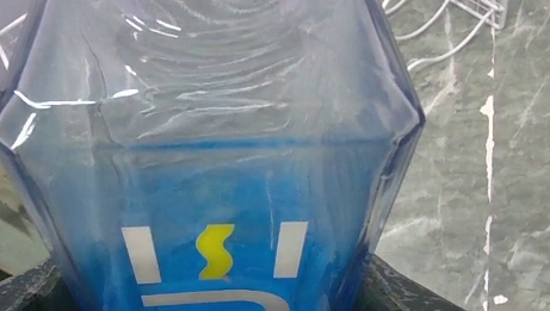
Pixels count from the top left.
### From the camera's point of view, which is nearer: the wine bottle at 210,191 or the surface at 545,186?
the wine bottle at 210,191

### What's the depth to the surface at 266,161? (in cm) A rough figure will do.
7 centimetres

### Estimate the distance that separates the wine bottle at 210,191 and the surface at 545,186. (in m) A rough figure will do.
0.38 metres

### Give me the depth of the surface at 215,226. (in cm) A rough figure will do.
8 centimetres

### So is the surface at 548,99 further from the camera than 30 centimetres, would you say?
yes

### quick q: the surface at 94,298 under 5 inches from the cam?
yes

